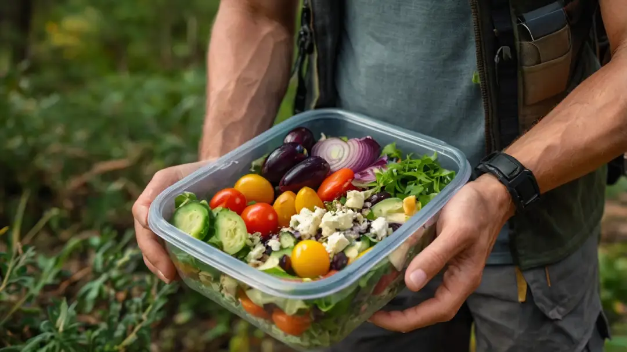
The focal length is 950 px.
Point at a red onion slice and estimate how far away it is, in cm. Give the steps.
Position in the image: (347, 153)
Endpoints: (312, 151), (378, 153)
Size in the image = √((378 - 312)² + (153 - 151)²) = 66 px
Actual size ≈ 5.7 cm
Depth = focal length · actual size / size in the image = 950 · 5.7 / 66 = 82.0 cm
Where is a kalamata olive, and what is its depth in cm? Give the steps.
Position in the image: (305, 174)
Endpoints: (279, 187), (328, 163)
Size in the image = √((328 - 279)² + (187 - 163)²) = 55 px
Actual size ≈ 4.4 cm
Depth = focal length · actual size / size in the image = 950 · 4.4 / 55 = 76.0 cm
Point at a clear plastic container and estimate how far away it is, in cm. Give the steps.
Position in the image: (319, 295)
Endpoints: (179, 272), (467, 179)
Size in the image = √((467 - 179)² + (272 - 179)²) = 303 px
Actual size ≈ 22.6 cm
Depth = focal length · actual size / size in the image = 950 · 22.6 / 303 = 70.9 cm
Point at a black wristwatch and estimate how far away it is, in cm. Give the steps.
Position in the image: (511, 178)
Endpoints: (486, 155), (537, 201)
Size in the image = √((537 - 486)² + (201 - 155)²) = 69 px
Actual size ≈ 5.3 cm
Depth = focal length · actual size / size in the image = 950 · 5.3 / 69 = 73.0 cm
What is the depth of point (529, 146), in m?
0.75
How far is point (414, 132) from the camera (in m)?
0.82
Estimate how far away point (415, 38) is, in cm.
81.0
